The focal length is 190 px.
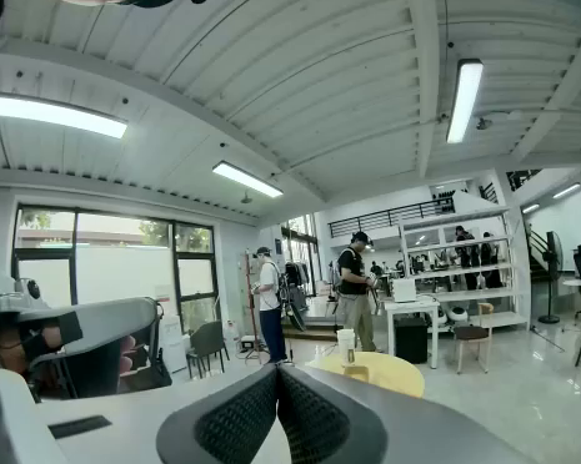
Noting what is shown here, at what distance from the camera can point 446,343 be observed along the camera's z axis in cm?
194.6

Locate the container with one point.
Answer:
(355, 372)

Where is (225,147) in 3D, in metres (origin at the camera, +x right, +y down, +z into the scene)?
(-0.785, -1.070, 2.239)

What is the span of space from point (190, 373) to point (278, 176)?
3.20 metres

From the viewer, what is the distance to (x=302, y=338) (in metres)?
3.24

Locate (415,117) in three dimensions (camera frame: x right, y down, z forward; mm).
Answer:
(1505, -1444, 1988)

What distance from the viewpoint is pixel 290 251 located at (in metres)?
5.71

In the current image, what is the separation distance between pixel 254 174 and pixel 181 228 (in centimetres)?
181.5

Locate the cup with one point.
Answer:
[347,342]

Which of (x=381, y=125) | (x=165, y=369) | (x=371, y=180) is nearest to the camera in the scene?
(x=165, y=369)

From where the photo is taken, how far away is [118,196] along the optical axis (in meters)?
2.20

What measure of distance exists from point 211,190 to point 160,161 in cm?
106.4

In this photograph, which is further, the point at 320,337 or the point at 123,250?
the point at 320,337

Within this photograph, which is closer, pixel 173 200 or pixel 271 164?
pixel 271 164

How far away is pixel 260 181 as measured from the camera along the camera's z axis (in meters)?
2.49

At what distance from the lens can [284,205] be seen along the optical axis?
4.33 metres

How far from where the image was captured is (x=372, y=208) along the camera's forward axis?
260.19 inches

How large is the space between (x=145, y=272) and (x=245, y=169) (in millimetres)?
2415

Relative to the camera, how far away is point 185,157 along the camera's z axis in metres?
2.22

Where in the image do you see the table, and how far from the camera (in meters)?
(387, 377), 0.637 meters
